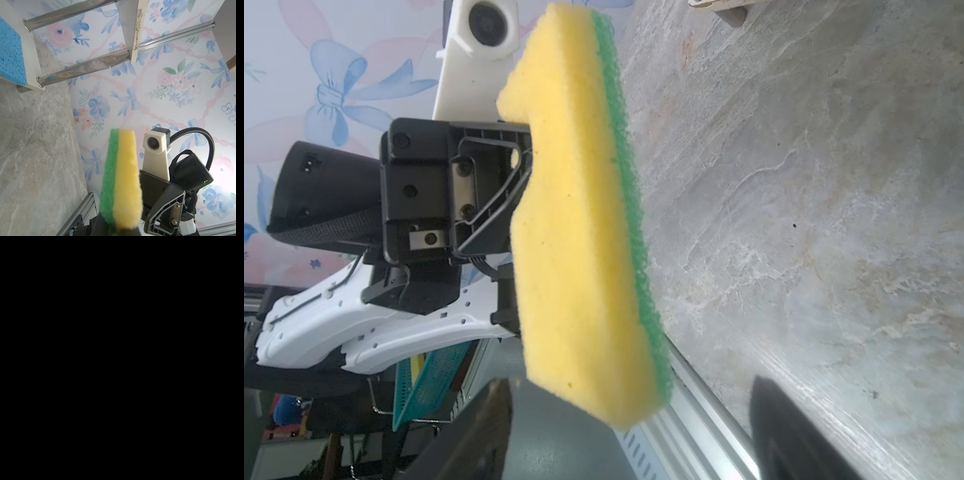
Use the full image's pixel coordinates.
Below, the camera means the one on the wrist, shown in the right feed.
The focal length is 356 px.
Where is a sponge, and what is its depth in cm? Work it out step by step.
Pixel: (578, 207)
Edge pixels: (539, 21), (608, 424)
Size in the image = √((608 − 539)² + (424 − 21)²) = 409 px
Physical size ≈ 11.5 cm
Distance from the camera = focal length × physical size ÷ size in the image = 356 × 11.5 ÷ 409 = 10.0 cm
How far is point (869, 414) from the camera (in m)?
0.251
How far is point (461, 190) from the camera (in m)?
0.180
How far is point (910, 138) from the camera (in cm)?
26.9
